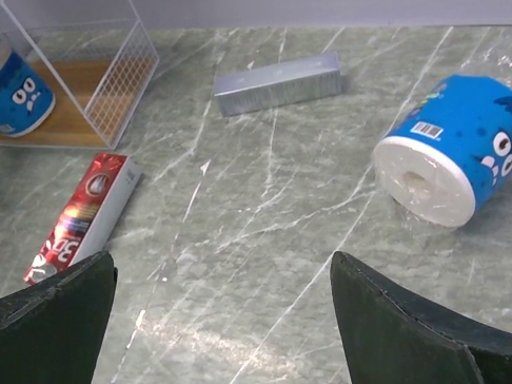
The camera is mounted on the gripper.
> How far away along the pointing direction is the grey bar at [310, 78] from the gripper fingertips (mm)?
About 397 millimetres, forward only.
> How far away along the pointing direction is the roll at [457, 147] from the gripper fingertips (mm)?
About 191 millimetres, forward only.
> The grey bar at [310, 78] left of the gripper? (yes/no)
no
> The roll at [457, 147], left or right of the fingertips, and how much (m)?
0.196 metres right to line up with the roll at [457, 147].
